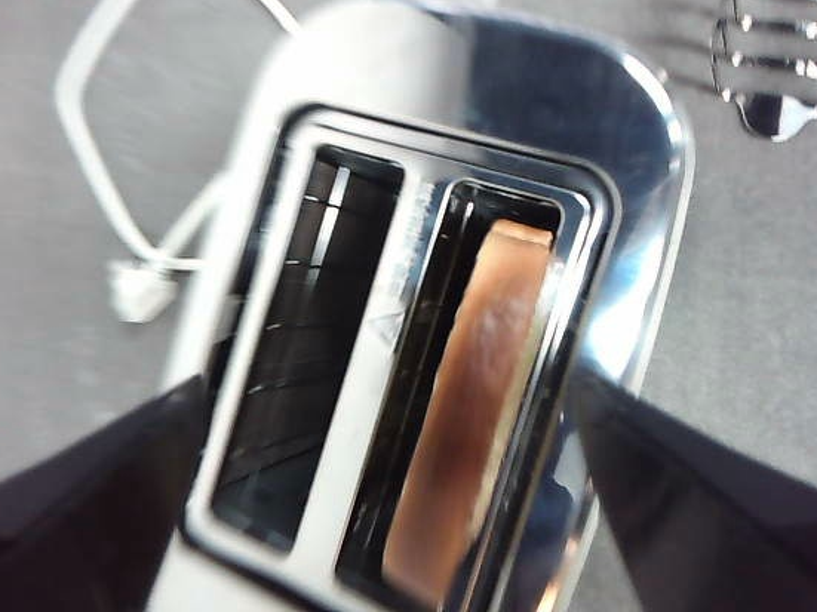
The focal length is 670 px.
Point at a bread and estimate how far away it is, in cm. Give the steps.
Location: (487, 363)
Opposite edges: (431, 401), (512, 426)
Size in pixels = sqrt((512 - 431)^2 + (426 - 401)^2) = 85 px
Real size ≈ 2.5 cm
Distance = focal length * real size / size in pixels = 670 * 2.5 / 85 = 19.7 cm
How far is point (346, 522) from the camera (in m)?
0.23
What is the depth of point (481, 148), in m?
0.22
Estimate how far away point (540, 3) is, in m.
0.40
